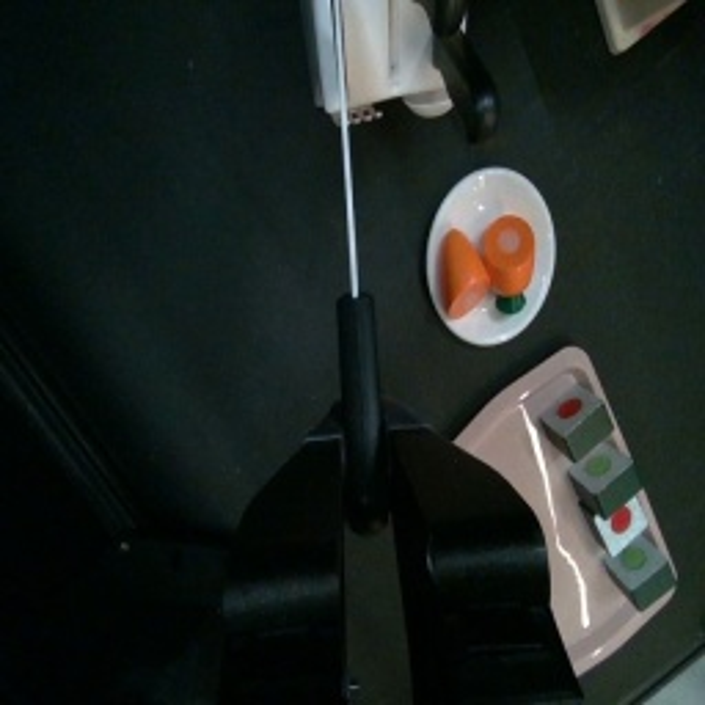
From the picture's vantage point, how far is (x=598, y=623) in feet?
1.260

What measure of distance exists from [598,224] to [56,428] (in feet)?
1.380

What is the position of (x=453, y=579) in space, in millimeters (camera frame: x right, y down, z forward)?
(17, 28, 72)

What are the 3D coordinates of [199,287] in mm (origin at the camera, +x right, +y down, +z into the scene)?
(-113, -37, 317)

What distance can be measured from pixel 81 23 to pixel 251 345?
19.4 cm

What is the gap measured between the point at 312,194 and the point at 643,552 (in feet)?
1.110

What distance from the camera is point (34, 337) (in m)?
0.318

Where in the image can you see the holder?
[384,50]

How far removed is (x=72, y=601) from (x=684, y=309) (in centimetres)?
50.8

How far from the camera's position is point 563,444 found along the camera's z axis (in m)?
0.319

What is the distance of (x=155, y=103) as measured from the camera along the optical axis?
0.292m

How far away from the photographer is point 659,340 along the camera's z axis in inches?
13.35

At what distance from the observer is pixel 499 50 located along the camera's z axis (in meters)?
0.294

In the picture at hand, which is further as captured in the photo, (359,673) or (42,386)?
(359,673)

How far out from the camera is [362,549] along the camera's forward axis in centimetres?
36.2

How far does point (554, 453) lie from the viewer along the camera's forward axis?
35.1 cm
